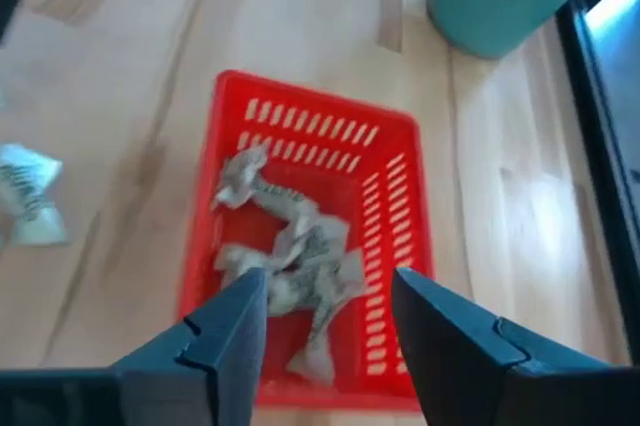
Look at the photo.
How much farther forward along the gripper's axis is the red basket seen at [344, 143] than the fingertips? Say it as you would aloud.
Fourteen centimetres.
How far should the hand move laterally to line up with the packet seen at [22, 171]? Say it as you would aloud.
Fourteen centimetres to the left.
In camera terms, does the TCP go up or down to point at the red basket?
Up.
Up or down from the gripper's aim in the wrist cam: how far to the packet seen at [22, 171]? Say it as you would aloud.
One centimetre up.
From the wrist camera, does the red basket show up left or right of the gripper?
Right.
